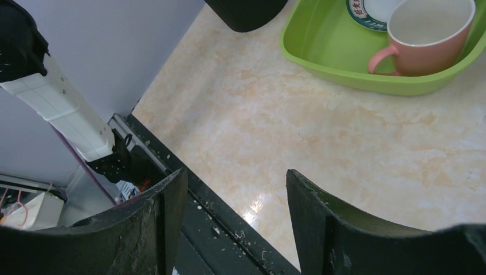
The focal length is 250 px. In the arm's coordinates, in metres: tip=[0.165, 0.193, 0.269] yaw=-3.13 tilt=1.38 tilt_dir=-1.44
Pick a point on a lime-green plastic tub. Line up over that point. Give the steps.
Lime-green plastic tub: at (328, 44)
Spot straight below the gripper: (332, 226)
Offset right in the picture ≈ 0.047 m
Offset up in the picture ≈ 0.322 m
Picture right, in the arm's axes = (cos(yaw), sin(yaw)) = (cos(-3.13), sin(-3.13)) = (-1.000, -0.012)
Picture up, in the arm's axes = (-sin(yaw), cos(yaw)) = (0.012, -1.000)
Move = offset right × picture right + offset up × picture up = 0.047 × (-1.000, -0.012) + 0.322 × (0.012, -1.000) = (-0.043, -0.323) m
Goal = tip + move = (0.165, 0.193) + (-0.043, -0.323) = (0.122, -0.130) m
Distance to move = √((-0.043)² + (-0.323)²) = 0.326 m
Lined up before moving (within 0.02 m)? 0.326 ≥ 0.02, so no
